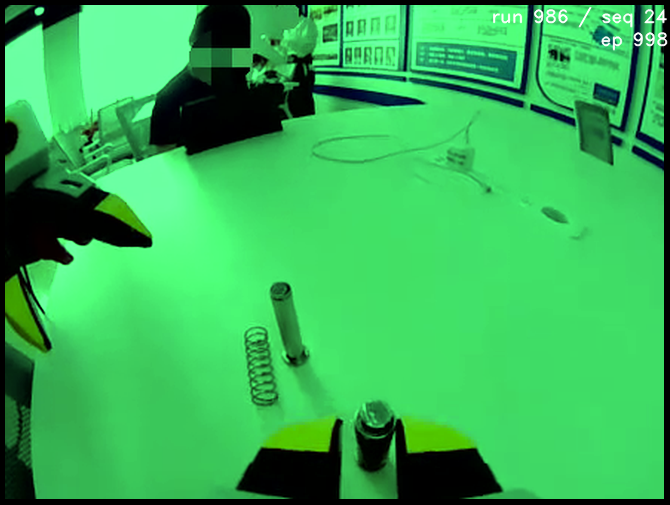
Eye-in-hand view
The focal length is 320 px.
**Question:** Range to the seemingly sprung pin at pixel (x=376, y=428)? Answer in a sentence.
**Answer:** From the lens, the seemingly sprung pin at pixel (x=376, y=428) is about 0.099 m away.

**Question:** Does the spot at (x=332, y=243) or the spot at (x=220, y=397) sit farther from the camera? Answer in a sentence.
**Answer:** Out of the spot at (x=332, y=243) and the spot at (x=220, y=397), the one further from the camera is the spot at (x=332, y=243).

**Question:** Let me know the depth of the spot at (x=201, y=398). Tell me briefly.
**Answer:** The camera depth at the spot at (x=201, y=398) is 0.163 m.

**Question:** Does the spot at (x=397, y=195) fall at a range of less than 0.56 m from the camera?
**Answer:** yes

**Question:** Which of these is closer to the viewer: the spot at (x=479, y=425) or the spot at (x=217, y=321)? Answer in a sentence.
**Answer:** Of the spot at (x=479, y=425) and the spot at (x=217, y=321), the lower depth value goes to the spot at (x=479, y=425).

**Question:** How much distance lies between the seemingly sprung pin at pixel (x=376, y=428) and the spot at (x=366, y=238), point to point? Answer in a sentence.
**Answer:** Going straight from the seemingly sprung pin at pixel (x=376, y=428) to the spot at (x=366, y=238) covers 0.211 m.

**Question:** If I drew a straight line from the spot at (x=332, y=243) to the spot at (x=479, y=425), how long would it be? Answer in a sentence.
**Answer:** The Euclidean distance from the spot at (x=332, y=243) to the spot at (x=479, y=425) measures 0.200 m.

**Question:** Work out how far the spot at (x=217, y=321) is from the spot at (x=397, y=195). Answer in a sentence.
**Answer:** The Euclidean distance from the spot at (x=217, y=321) to the spot at (x=397, y=195) measures 0.254 m.

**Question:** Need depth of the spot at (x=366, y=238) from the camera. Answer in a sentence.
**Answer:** The spot at (x=366, y=238) has a depth from the camera of 0.296 m.

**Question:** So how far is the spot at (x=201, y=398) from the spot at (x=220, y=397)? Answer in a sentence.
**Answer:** A straight line from the spot at (x=201, y=398) to the spot at (x=220, y=397) would be 0.013 m long.

